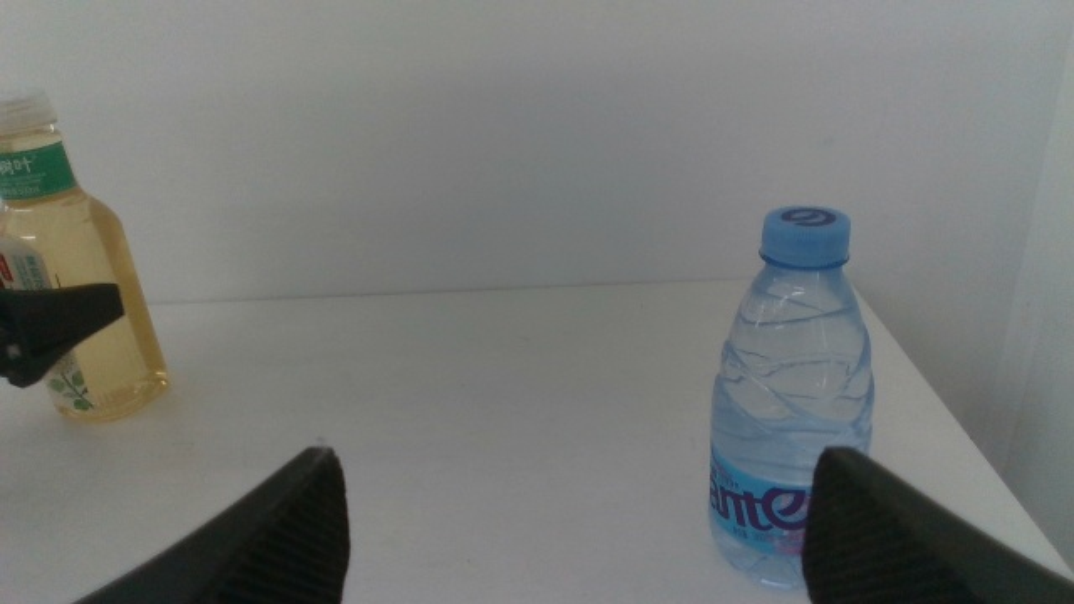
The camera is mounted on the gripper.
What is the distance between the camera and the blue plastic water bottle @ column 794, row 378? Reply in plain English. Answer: Around 288mm.
